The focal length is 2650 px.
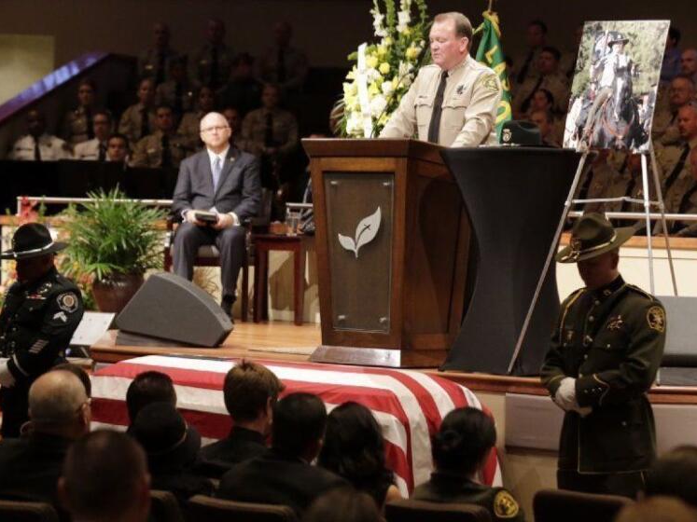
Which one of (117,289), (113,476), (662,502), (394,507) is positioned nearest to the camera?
(662,502)

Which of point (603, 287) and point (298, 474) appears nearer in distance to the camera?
point (298, 474)

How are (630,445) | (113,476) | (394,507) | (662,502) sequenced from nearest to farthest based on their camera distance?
(662,502), (113,476), (394,507), (630,445)

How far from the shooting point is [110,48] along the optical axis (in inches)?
1083

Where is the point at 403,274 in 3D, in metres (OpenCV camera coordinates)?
(0.20, 0.05, 9.80)

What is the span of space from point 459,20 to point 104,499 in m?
5.86

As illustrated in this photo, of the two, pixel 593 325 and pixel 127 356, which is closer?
pixel 593 325

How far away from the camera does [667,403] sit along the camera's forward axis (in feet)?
31.0

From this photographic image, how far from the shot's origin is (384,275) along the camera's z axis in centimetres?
990

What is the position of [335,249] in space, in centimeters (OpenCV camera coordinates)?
(-5, -4, 1006)

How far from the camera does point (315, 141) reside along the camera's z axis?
996 centimetres

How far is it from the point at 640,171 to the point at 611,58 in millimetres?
7555

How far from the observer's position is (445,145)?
10688 mm

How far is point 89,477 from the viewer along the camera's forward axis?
4.91m

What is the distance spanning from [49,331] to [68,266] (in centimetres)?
503

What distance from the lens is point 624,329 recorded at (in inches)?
325

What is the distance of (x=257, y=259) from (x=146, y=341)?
4.70 meters

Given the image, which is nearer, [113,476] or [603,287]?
[113,476]

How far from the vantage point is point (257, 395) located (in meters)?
7.43

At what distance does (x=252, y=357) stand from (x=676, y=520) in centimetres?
697

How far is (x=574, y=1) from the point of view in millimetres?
23956

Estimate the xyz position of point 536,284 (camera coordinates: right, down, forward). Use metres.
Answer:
(0.70, 0.09, 9.88)

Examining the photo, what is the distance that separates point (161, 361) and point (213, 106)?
12.8 metres
